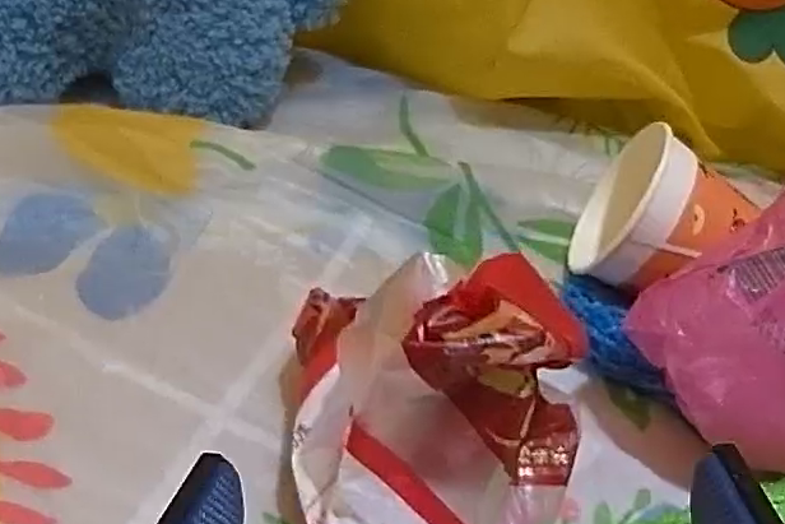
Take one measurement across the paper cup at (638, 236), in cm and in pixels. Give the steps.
True size ~ 6.1 cm
Opposite edges: (600, 279), (704, 165)
Size in the image = sqrt((704 - 600)**2 + (279 - 165)**2) = 154 px
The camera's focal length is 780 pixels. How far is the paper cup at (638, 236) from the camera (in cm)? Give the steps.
Depth = focal length * true size / size in the image = 780 * 6.1 / 154 = 30.9 cm
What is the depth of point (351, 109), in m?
0.373
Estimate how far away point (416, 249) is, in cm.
30.6
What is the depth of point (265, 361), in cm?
23.5
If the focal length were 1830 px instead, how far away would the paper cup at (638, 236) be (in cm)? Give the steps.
Depth = focal length * true size / size in the image = 1830 * 6.1 / 154 = 72.5 cm
